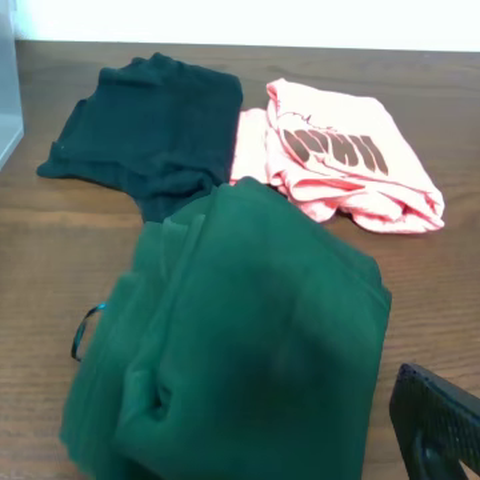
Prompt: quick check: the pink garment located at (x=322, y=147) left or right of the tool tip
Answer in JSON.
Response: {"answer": "right"}

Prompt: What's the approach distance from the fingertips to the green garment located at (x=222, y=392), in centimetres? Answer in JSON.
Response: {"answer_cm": 5.7}

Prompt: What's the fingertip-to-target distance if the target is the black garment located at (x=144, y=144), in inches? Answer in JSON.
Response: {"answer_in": 11.5}

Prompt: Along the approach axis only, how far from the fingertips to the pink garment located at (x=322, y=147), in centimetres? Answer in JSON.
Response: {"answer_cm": 25.1}

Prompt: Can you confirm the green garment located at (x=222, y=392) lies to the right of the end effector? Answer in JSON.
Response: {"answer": true}

